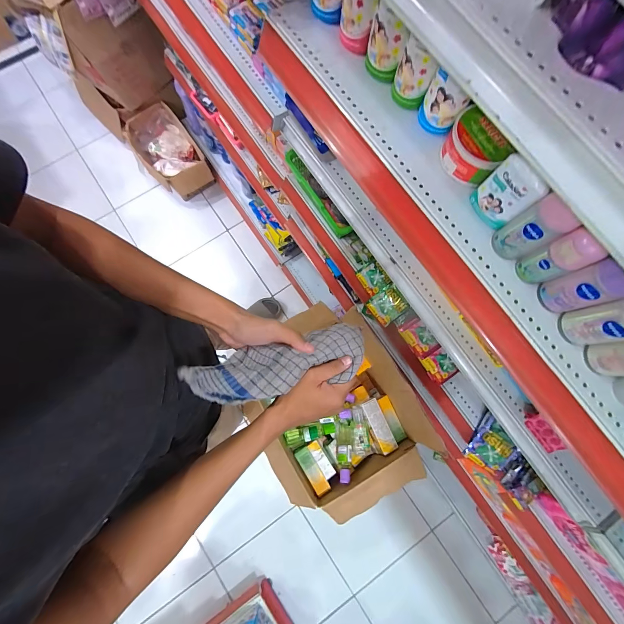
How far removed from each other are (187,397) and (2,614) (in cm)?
25.6

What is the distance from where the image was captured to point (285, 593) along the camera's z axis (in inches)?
46.06

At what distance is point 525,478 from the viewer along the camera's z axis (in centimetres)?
59.2

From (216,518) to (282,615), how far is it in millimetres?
433

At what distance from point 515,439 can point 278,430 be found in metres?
0.422

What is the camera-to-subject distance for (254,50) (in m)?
0.592

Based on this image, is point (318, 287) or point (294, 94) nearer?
point (294, 94)

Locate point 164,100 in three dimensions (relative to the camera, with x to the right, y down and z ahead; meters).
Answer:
(-0.677, -0.969, 1.346)

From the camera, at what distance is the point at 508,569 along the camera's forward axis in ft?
3.454

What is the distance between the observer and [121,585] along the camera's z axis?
279 mm

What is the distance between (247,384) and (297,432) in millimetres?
384

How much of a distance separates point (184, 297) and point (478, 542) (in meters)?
1.424

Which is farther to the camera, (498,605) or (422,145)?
(498,605)

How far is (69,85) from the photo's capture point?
161.0 cm

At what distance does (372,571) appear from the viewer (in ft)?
3.925

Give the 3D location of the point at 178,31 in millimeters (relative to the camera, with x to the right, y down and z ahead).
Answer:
(-409, -857, 899)

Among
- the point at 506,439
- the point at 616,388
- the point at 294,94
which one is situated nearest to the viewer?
the point at 616,388

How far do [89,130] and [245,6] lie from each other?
154.6cm

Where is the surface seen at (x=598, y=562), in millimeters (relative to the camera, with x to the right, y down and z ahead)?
(539, 471, 553)

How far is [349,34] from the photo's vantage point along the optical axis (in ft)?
1.234

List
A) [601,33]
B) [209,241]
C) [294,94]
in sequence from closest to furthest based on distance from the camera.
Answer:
[601,33]
[294,94]
[209,241]

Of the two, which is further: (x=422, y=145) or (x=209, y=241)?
(x=209, y=241)

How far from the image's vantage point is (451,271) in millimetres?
369
